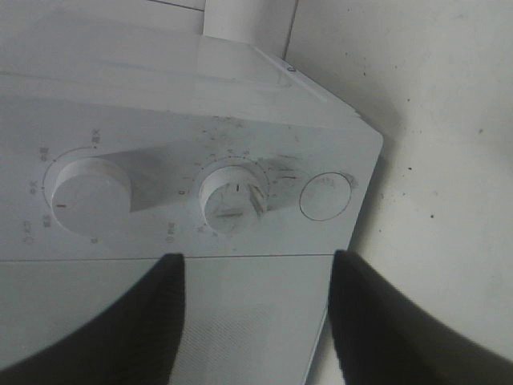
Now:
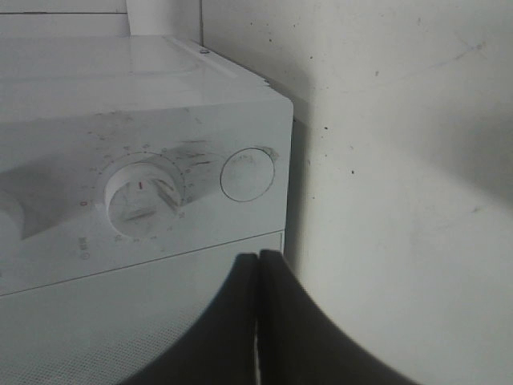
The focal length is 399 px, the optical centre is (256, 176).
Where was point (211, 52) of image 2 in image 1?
[297, 71]
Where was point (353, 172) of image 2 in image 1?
[432, 216]
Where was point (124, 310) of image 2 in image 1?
[187, 295]
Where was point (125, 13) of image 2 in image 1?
[202, 10]
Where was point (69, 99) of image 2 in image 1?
[187, 97]
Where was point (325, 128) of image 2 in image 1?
[409, 169]
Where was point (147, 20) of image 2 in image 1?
[225, 24]
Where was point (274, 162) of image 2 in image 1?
[352, 190]
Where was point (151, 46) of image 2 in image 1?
[242, 55]
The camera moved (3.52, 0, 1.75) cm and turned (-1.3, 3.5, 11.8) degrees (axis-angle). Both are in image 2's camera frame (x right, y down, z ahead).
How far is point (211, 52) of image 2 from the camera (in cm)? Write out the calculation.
In image 1: (297, 71)
Lens distortion: small
Without the rotation = (297, 71) rotated by (1.3, -3.5, -11.8) degrees = (250, 58)
Disparity in x = 250 - 211 = 39 px
Pixels from centre = 250 - 256 = -6 px
Depth = (focal length * move right - pixels from centre * move ahead) / disparity = (399 * 3.52 - (-6) * 1.75) / 39 = (1404.48 - (-10.5)) / 39 = 1414.98 / 39 = 36.3 cm
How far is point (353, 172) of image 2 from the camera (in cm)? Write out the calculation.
In image 1: (432, 216)
Lens distortion: small
Without the rotation = (432, 216) rotated by (1.3, -3.5, -11.8) degrees = (407, 173)
Disparity in x = 407 - 353 = 54 px
Pixels from centre = 407 - 256 = 151 px
Depth = (focal length * move right - pixels from centre * move ahead) / disparity = (399 * 3.52 - 151 * 1.75) / 54 = (1404.48 - 264.25) / 54 = 1140.23 / 54 = 21.1 cm
